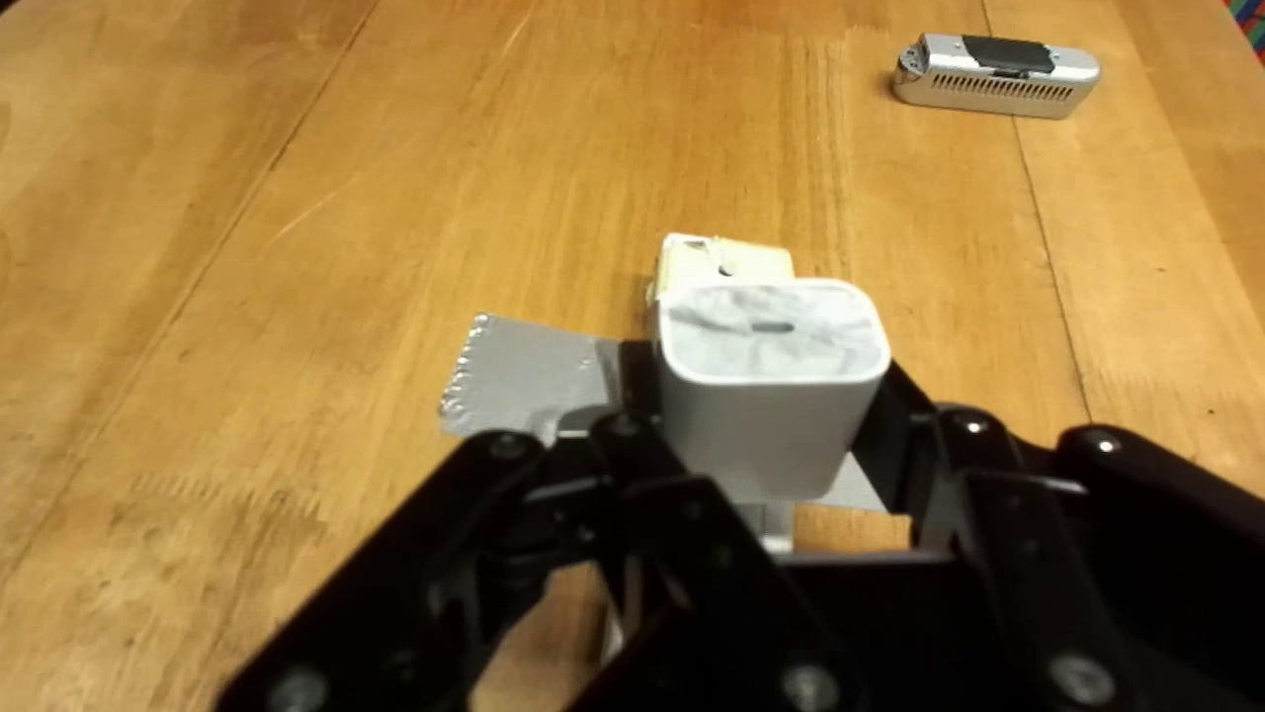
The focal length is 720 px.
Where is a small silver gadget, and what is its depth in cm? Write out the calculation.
Position in the image: (1003, 89)
Endpoints: (897, 65), (1095, 86)
Size in pixels = √((1095 − 897)² + (86 − 65)²) = 199 px
Physical size ≈ 8.8 cm
Distance = focal length × physical size / size in pixels = 720 × 8.8 / 199 = 31.8 cm
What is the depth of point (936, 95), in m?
0.334
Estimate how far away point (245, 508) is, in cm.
20.6
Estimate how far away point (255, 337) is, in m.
0.238
